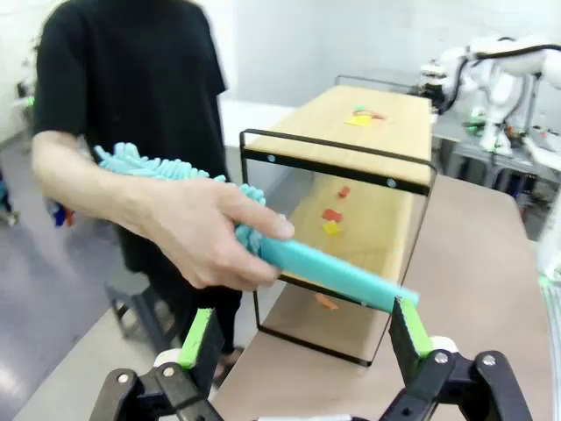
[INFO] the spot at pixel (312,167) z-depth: 32.3 cm
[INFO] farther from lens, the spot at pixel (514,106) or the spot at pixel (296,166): the spot at pixel (514,106)
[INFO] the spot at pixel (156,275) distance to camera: 67.8 cm
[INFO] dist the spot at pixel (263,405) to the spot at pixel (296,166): 35.0 cm
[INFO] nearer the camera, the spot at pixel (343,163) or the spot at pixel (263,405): the spot at pixel (343,163)
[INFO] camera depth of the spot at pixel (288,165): 33.2 cm
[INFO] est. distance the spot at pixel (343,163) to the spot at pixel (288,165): 5.8 cm
